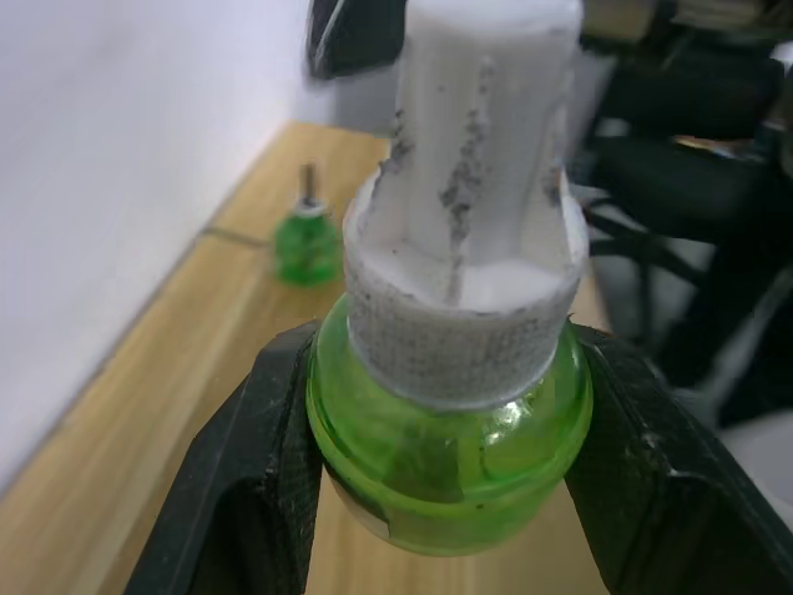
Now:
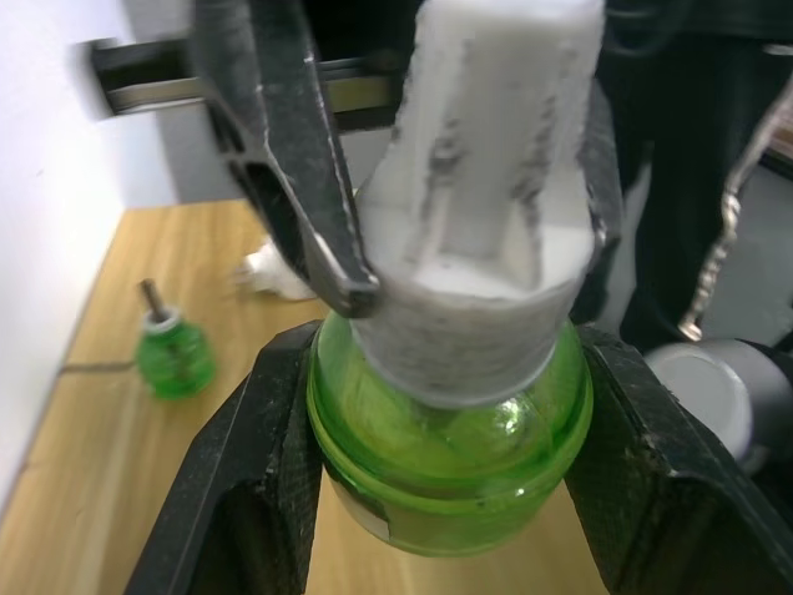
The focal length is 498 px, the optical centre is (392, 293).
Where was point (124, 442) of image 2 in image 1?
[241, 305]
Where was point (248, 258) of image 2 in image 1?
hidden
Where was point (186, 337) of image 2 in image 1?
[322, 231]
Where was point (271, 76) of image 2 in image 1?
moved
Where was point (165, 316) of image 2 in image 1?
[313, 204]
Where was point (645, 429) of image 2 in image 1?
on the gripper
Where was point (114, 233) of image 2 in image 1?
[278, 133]
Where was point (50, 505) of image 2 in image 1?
[170, 333]
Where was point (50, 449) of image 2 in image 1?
[180, 290]
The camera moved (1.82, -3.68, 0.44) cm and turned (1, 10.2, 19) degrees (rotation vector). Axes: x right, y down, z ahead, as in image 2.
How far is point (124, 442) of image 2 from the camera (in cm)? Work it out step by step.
Match in image 1: (241, 305)
Lens distortion: small
With the camera's turn undone = (241, 305) rotated by (-1, -10.2, -19) degrees = (154, 382)
Parallax in y = 382 - 442 = -60 px
Pixels from centre = 382 - 293 = 89 px
Depth = (focal length * move down - pixels from centre * move ahead) / parallax = (498 * (-3.68) - 89 * 0.44) / (-60) = (-1832.64 - 39.16) / (-60) = -1871.8 / (-60) = 31.2 cm
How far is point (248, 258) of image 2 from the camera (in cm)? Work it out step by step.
Match in image 1: hidden, so can't triangulate
Depth ≈ 38.8 cm
